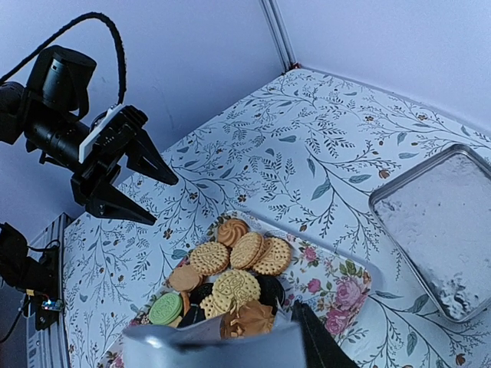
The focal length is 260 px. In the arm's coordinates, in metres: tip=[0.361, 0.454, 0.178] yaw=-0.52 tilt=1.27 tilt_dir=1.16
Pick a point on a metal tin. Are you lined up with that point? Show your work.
Metal tin: at (384, 192)
Where the gripper would land, going straight down: (312, 359)
Offset right in the picture ≈ 0.120 m
Offset up in the picture ≈ 0.170 m
Picture right, in the arm's axes = (cos(yaw), sin(yaw)) = (cos(-0.52), sin(-0.52)) = (0.868, -0.497)
Picture up, in the arm's axes = (-sin(yaw), cos(yaw)) = (0.497, 0.868)
Move = offset right × picture right + offset up × picture up = 0.120 × (0.868, -0.497) + 0.170 × (0.497, 0.868) = (0.189, 0.088) m
Goal = tip + move = (0.361, 0.454) + (0.189, 0.088) = (0.550, 0.542) m
Length of the move = √(0.189² + 0.088²) = 0.208 m
Lined up (within 0.02 m)? 0.208 ≥ 0.02, so no
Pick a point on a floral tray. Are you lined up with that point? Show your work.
Floral tray: at (321, 279)
Where the gripper would land, going straight down: (312, 359)
Offset right in the picture ≈ 0.020 m
Offset up in the picture ≈ 0.082 m
Picture right, in the arm's axes = (cos(yaw), sin(yaw)) = (cos(-0.52), sin(-0.52)) = (0.868, -0.497)
Picture up, in the arm's axes = (-sin(yaw), cos(yaw)) = (0.497, 0.868)
Move = offset right × picture right + offset up × picture up = 0.020 × (0.868, -0.497) + 0.082 × (0.497, 0.868) = (0.058, 0.061) m
Goal = tip + move = (0.361, 0.454) + (0.058, 0.061) = (0.419, 0.515) m
Length of the move = √(0.058² + 0.061²) = 0.084 m
Lined up (within 0.02 m)? 0.084 ≥ 0.02, so no
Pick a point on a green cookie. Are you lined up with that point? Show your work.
Green cookie: at (166, 310)
Where the gripper would land, going straight down: (312, 359)
Offset right in the picture ≈ -0.145 m
Offset up in the picture ≈ 0.058 m
Picture right, in the arm's axes = (cos(yaw), sin(yaw)) = (cos(-0.52), sin(-0.52)) = (0.868, -0.497)
Picture up, in the arm's axes = (-sin(yaw), cos(yaw)) = (0.497, 0.868)
Move = offset right × picture right + offset up × picture up = -0.145 × (0.868, -0.497) + 0.058 × (0.497, 0.868) = (-0.097, 0.122) m
Goal = tip + move = (0.361, 0.454) + (-0.097, 0.122) = (0.264, 0.576) m
Length of the move = √((-0.097)² + 0.122²) = 0.156 m
Lined up (within 0.02 m)? 0.156 ≥ 0.02, so no
